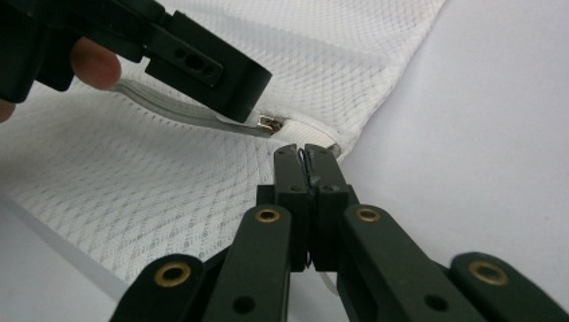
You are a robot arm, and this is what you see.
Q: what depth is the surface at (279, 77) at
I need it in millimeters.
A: 202
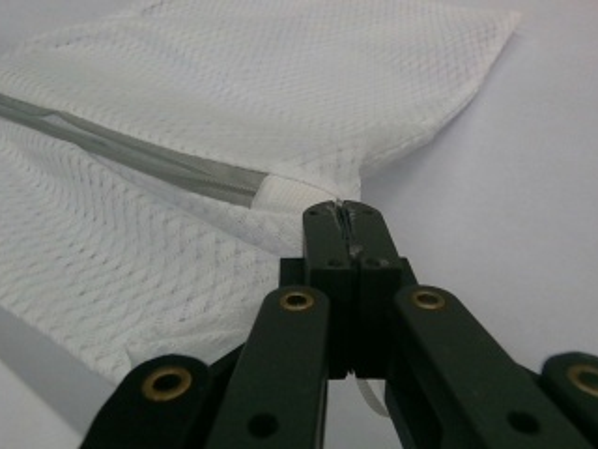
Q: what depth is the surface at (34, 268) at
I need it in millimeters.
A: 181
